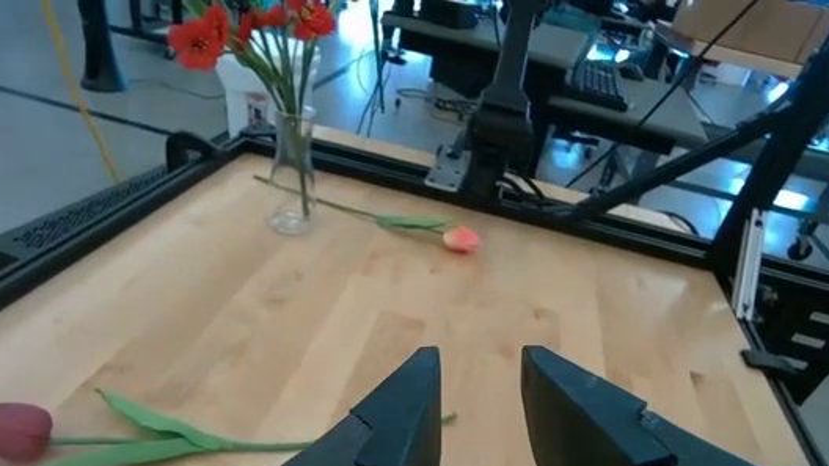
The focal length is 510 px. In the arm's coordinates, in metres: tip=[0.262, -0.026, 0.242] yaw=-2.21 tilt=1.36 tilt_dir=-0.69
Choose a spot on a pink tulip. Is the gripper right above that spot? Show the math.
Pink tulip: pixel (10, 425)
Where the gripper would land: below the picture
Gap right in the picture ≈ -0.238 m
Gap up in the picture ≈ 0.143 m
Picture right, in the arm's axes = (cos(yaw), sin(yaw)) = (cos(-2.21), sin(-2.21)) = (-0.597, -0.803)
Picture up, in the arm's axes = (-sin(yaw), cos(yaw)) = (0.803, -0.597)
Move = gap right * picture right + gap up * picture up = -0.238 * (-0.597, -0.803) + 0.143 * (0.803, -0.597) = (0.257, 0.106) m
Goal = tip + move = (0.262, -0.026) + (0.257, 0.106) = (0.519, 0.080) m
Length of the move = sqrt(0.257^2 + 0.106^2) = 0.278 m
Lined up (within 0.02 m)? 0.278 >= 0.02, so no
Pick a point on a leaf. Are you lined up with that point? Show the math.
Leaf: pixel (146, 452)
Where the gripper would land: below the picture
Gap right in the picture ≈ -0.158 m
Gap up in the picture ≈ 0.150 m
Picture right, in the arm's axes = (cos(yaw), sin(yaw)) = (cos(-2.21), sin(-2.21)) = (-0.597, -0.803)
Picture up, in the arm's axes = (-sin(yaw), cos(yaw)) = (0.803, -0.597)
Move = gap right * picture right + gap up * picture up = -0.158 * (-0.597, -0.803) + 0.150 * (0.803, -0.597) = (0.215, 0.037) m
Goal = tip + move = (0.262, -0.026) + (0.215, 0.037) = (0.477, 0.011) m
Length of the move = sqrt(0.215^2 + 0.037^2) = 0.218 m
Lined up (within 0.02 m)? 0.218 >= 0.02, so no
